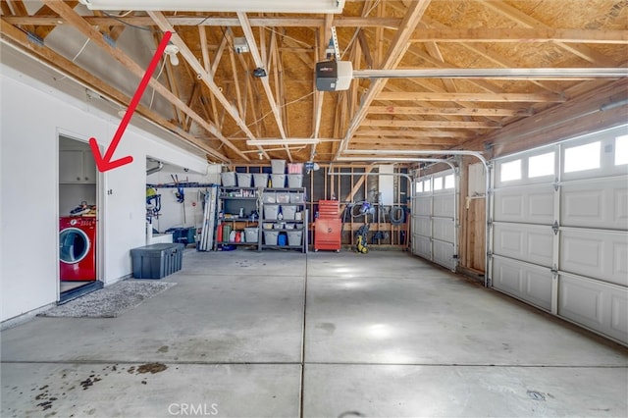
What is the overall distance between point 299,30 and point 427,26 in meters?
2.93

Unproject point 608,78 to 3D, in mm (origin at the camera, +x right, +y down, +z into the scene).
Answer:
(2998, -1332, 2848)

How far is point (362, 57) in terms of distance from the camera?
500 cm

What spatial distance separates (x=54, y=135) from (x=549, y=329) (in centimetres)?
658

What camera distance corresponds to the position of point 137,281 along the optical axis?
5055 mm

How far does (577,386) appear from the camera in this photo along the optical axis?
219cm

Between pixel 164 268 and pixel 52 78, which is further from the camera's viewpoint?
pixel 164 268

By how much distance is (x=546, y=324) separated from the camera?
3381 mm

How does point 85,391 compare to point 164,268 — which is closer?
point 85,391

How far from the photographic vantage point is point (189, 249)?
8688mm

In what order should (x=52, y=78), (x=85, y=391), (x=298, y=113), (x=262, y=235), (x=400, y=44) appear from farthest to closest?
(x=262, y=235), (x=298, y=113), (x=52, y=78), (x=400, y=44), (x=85, y=391)

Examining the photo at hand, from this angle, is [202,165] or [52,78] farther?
[202,165]

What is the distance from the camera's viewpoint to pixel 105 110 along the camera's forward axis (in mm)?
4559

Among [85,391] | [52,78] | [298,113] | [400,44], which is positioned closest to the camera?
[85,391]

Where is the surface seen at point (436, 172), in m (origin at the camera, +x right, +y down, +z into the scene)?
(3.25, -0.98, 7.44)

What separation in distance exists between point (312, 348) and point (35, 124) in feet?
13.7

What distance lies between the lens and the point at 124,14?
3.06m

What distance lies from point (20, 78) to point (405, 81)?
16.7 feet

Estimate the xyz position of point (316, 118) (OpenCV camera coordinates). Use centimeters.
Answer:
(4, -156, 482)

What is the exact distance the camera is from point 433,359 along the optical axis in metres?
2.53

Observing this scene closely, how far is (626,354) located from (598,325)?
18.9 inches

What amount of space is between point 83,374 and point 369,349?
2419 mm

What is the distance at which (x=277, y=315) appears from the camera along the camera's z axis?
352cm
